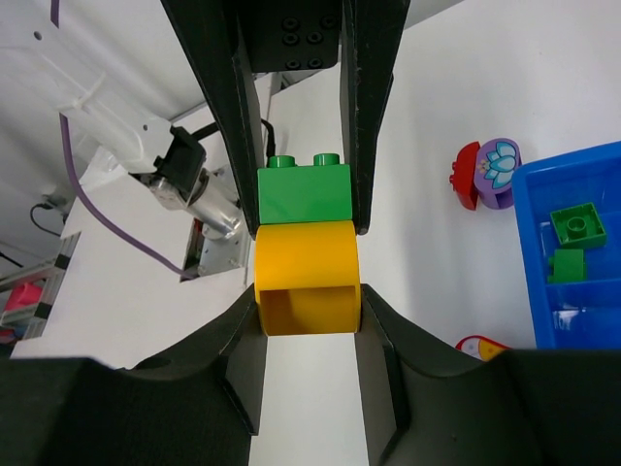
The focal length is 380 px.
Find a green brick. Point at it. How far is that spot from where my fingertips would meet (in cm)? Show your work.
Where the fingertips would meet: at (310, 293), depth ≈ 14.9 cm
Green brick: at (296, 194), depth ≈ 13.1 cm
Forward = object depth - fingertip depth = 13.1 - 14.9 = -1.8 cm
Right of the fingertips ≈ -0.4 cm
Down from the fingertips ≈ -3.6 cm
Distance = √(forward² + right² + down²) = √((-1.8)² + (-0.4)² + (-3.6)²) = 4.0 cm
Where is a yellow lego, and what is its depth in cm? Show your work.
Location: (307, 277)
Edges: (304, 223), (309, 333)
Span in pixels = √((309 - 304)² + (333 - 223)²) = 110 px
Real span ≈ 3.6 cm
Distance = focal length · real span / span in pixels = 380 · 3.6 / 110 = 12.4 cm
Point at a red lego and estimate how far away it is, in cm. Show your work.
Location: (462, 179)
Edges: (463, 205), (465, 146)
Span in pixels = √((465 - 463)² + (205 - 146)²) = 59 px
Real span ≈ 6.1 cm
Distance = focal length · real span / span in pixels = 380 · 6.1 / 59 = 39.3 cm
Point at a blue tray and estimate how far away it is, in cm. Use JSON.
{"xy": [576, 315], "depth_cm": 29.7}
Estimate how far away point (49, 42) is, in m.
0.333
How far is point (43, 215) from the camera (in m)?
1.225
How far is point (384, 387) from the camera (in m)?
0.084
